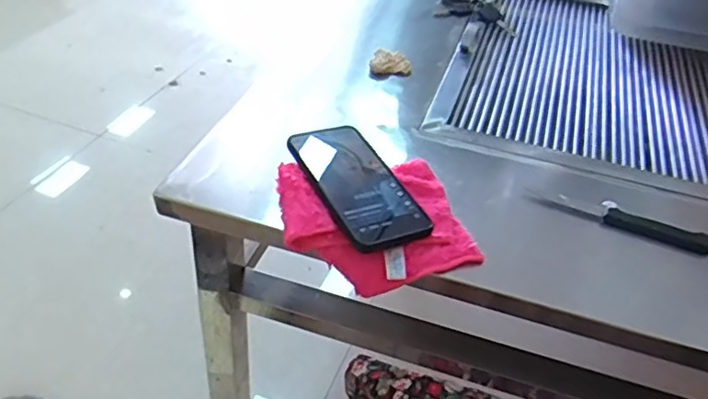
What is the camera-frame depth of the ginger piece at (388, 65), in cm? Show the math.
Edge pixels: (369, 64), (411, 64)
Real span parallel to the image plane ~ 5.2 cm
Span in pixels = 411 - 369 = 42 px
Focal length ~ 610 px
Distance from the camera = focal length * real span / span in pixels = 610 * 5.2 / 42 = 75.5 cm
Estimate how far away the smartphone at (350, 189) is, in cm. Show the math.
Edge pixels: (310, 131), (402, 245)
Real span parallel to the image plane ~ 12.8 cm
Span in pixels = sqrt((402 - 310)**2 + (245 - 131)**2) = 146 px
Distance from the camera = focal length * real span / span in pixels = 610 * 12.8 / 146 = 53.5 cm
